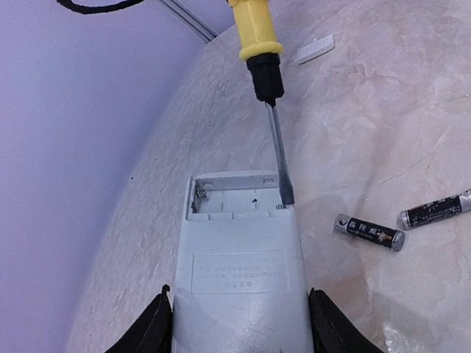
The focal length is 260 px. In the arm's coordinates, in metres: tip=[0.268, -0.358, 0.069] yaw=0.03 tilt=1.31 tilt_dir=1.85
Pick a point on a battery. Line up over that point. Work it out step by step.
Battery: at (386, 237)
Spot straight below the gripper: (239, 305)
Error right in the picture ≈ 0.054 m
Error up in the picture ≈ 0.027 m
Picture right, in the arm's axes = (cos(yaw), sin(yaw)) = (cos(0.03), sin(0.03)) = (1.000, 0.030)
Picture up, in the arm's axes = (-sin(yaw), cos(yaw)) = (-0.030, 1.000)
Move = error right * picture right + error up * picture up = 0.054 * (1.000, 0.030) + 0.027 * (-0.030, 1.000) = (0.053, 0.029) m
Goal = tip + move = (0.268, -0.358) + (0.053, 0.029) = (0.321, -0.329) m
Length of the move = sqrt(0.053^2 + 0.029^2) = 0.060 m
Lined up before the move (within 0.02 m)? 0.060 >= 0.02, so no
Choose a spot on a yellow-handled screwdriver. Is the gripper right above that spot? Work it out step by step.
Yellow-handled screwdriver: at (262, 49)
Spot straight below the gripper: (239, 305)
Error right in the picture ≈ 0.055 m
Error up in the picture ≈ 0.073 m
Picture right, in the arm's axes = (cos(yaw), sin(yaw)) = (cos(0.03), sin(0.03)) = (1.000, 0.030)
Picture up, in the arm's axes = (-sin(yaw), cos(yaw)) = (-0.030, 1.000)
Move = error right * picture right + error up * picture up = 0.055 * (1.000, 0.030) + 0.073 * (-0.030, 1.000) = (0.053, 0.075) m
Goal = tip + move = (0.268, -0.358) + (0.053, 0.075) = (0.321, -0.283) m
Length of the move = sqrt(0.053^2 + 0.075^2) = 0.092 m
Lined up (within 0.02 m)? 0.092 >= 0.02, so no
